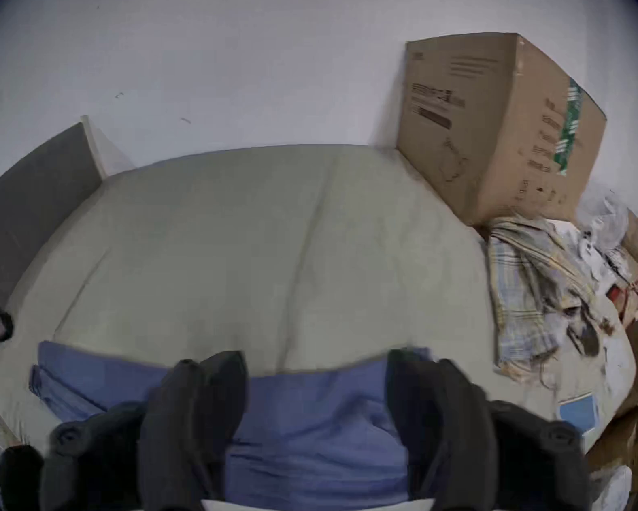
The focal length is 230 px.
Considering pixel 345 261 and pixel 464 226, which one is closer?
pixel 345 261

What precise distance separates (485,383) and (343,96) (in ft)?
3.294

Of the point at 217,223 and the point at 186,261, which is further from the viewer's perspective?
the point at 217,223

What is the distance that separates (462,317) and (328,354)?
0.224m

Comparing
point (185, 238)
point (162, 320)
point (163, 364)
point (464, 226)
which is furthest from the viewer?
point (464, 226)

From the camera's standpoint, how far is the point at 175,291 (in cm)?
34.1

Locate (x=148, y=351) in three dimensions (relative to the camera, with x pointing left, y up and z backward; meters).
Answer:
(0.250, -0.141, -0.258)

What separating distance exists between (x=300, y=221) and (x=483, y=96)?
1.747 ft

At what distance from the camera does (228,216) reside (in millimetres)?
500

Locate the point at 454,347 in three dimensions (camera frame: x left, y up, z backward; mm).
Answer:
(-198, -134, -280)

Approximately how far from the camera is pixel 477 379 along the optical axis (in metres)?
0.243

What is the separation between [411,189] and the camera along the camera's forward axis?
62.1 cm

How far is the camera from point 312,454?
184mm

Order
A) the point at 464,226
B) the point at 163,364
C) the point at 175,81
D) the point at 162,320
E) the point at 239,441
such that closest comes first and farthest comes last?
1. the point at 239,441
2. the point at 163,364
3. the point at 162,320
4. the point at 464,226
5. the point at 175,81

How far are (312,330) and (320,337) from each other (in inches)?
0.63

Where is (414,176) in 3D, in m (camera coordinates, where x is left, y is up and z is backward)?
(-0.320, 0.266, -0.702)

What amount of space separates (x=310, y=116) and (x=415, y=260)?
0.755 m

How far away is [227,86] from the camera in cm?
71.0

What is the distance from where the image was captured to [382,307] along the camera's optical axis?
334 mm

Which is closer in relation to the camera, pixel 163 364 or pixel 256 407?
pixel 256 407

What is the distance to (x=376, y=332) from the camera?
30.3cm

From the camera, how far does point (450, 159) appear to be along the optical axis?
1.801 ft

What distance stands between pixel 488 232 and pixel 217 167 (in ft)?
2.831
